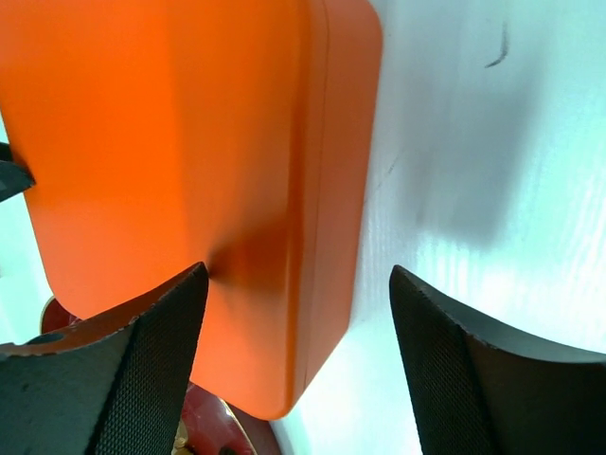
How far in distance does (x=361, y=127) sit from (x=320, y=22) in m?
0.052

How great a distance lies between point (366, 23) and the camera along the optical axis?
13.3 centimetres

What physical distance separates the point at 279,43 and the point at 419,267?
0.118m

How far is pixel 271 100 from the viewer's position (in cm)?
11.1

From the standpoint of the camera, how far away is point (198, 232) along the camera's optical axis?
147 millimetres

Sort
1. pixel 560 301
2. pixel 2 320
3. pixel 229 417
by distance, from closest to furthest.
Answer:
pixel 560 301
pixel 229 417
pixel 2 320

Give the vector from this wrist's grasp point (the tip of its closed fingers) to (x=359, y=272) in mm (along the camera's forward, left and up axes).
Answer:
(43, -31, -6)

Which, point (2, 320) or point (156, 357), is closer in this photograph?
point (156, 357)

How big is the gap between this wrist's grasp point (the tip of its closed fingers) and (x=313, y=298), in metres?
0.013

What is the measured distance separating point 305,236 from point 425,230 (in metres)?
0.066

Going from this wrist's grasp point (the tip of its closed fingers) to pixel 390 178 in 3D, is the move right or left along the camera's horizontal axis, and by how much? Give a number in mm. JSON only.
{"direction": "right", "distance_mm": 42}

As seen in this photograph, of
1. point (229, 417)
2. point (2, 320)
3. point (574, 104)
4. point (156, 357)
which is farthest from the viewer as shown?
point (2, 320)

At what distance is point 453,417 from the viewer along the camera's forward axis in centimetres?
8.6

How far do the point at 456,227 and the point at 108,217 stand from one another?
16.0 cm

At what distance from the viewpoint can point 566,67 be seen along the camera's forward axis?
0.407ft

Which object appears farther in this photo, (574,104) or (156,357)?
(574,104)

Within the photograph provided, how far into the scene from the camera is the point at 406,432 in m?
0.215

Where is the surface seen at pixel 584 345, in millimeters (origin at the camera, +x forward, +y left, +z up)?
(151, -115, -49)

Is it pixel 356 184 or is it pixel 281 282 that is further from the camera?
pixel 356 184

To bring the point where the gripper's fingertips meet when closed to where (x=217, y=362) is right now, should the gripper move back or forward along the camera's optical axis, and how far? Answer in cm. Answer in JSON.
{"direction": "forward", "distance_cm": 2.0}

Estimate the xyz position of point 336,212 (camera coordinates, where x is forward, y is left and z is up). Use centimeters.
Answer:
(15.0, -1.3, 0.6)

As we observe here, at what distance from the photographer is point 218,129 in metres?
0.124

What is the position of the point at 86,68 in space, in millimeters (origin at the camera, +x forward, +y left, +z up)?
(149, 88, 64)

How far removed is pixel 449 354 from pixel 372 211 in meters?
0.097

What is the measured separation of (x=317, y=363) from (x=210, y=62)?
0.136 m

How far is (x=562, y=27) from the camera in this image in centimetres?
12.1

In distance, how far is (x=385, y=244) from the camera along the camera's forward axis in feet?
0.589
